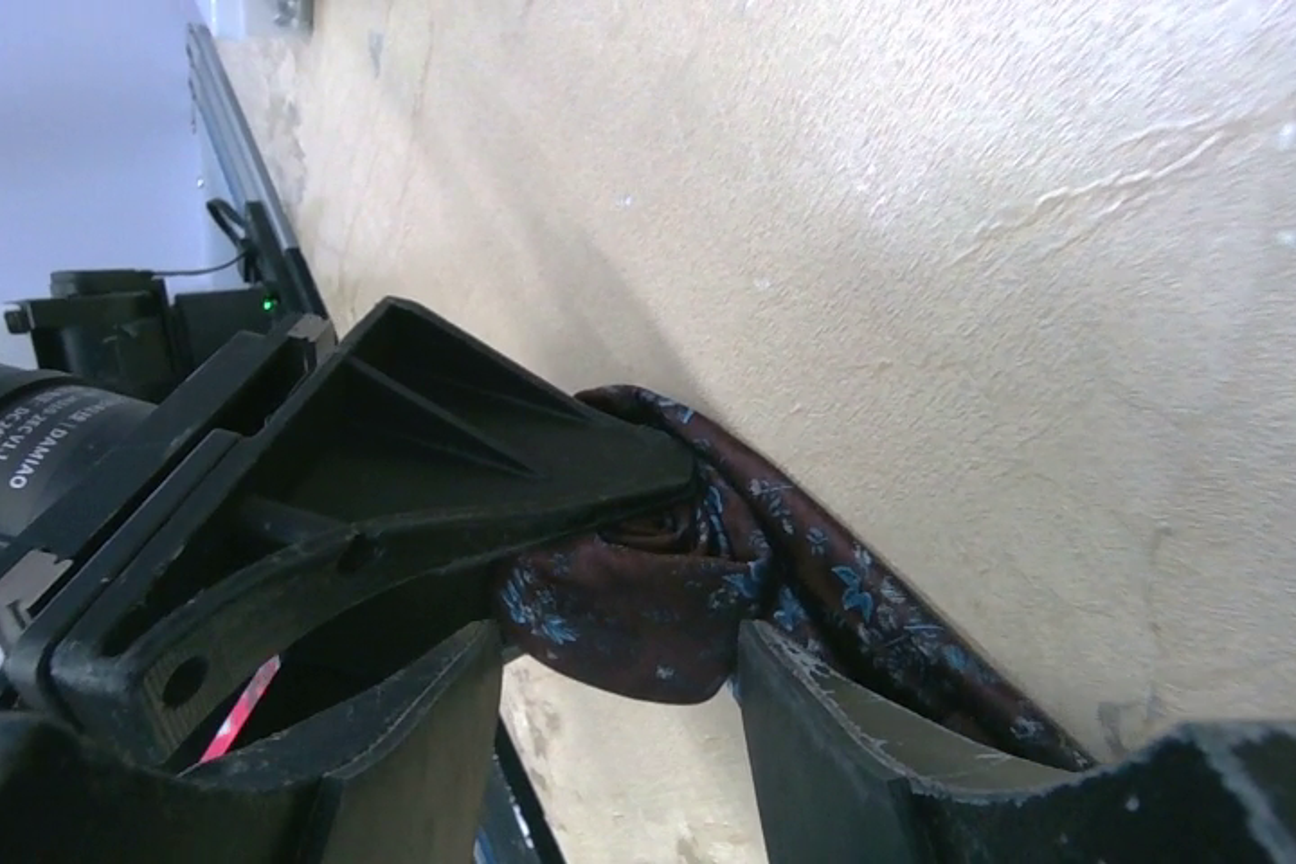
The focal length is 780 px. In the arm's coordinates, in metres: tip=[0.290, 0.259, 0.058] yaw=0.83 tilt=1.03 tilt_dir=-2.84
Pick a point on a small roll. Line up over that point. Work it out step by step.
Small roll: at (641, 621)
Where the gripper would land: (745, 586)
Offset right in the picture ≈ -0.012 m
Offset up in the picture ≈ -0.008 m
Picture right, in the arm's axes = (cos(yaw), sin(yaw)) = (cos(0.83), sin(0.83)) = (0.675, 0.738)
Picture up, in the arm's axes = (-sin(yaw), cos(yaw)) = (-0.738, 0.675)
Move = offset right · picture right + offset up · picture up = -0.012 · (0.675, 0.738) + (-0.008) · (-0.738, 0.675) = (-0.002, -0.014) m
Target = tip + move = (0.290, 0.259) + (-0.002, -0.014) = (0.288, 0.245) m
Distance to move = √((-0.002)² + (-0.014)²) = 0.014 m
Already lined up (within 0.02 m)? 0.014 < 0.02, so yes
